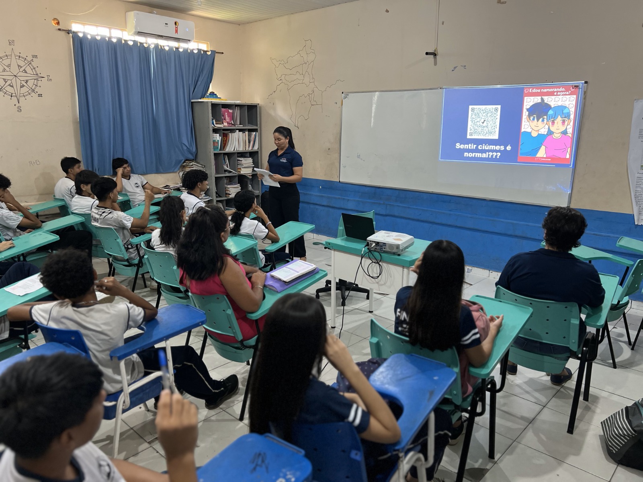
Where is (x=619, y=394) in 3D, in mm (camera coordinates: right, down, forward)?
(1832, 945, 2721)

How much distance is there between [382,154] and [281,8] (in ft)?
7.78

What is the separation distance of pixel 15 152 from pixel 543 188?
223 inches

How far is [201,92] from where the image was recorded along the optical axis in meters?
6.47

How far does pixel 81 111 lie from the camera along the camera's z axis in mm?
5344

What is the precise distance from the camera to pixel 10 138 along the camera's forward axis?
491cm

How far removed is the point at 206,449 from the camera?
2.22m

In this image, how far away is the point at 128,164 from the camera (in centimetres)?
571

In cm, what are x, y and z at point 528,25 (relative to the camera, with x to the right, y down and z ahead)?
(195, -204, 418)

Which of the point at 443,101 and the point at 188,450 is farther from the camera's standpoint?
the point at 443,101

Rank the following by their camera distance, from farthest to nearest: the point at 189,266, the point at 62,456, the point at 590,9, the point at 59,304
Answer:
1. the point at 590,9
2. the point at 189,266
3. the point at 59,304
4. the point at 62,456

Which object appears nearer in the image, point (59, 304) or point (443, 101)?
point (59, 304)

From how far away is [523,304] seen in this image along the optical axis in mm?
2268

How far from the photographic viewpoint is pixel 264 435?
114 cm

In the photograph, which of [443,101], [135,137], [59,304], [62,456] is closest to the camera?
[62,456]

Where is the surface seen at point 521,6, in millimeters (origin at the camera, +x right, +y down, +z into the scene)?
(1896, -2219, 4188)

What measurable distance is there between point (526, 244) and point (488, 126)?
4.17 ft

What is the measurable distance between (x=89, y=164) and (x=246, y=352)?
4258 millimetres

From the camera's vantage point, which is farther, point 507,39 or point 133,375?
point 507,39

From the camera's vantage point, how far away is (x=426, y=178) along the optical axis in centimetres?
514

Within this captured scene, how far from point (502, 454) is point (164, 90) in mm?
5847

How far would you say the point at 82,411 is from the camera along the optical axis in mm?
863

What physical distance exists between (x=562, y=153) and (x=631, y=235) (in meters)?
0.94
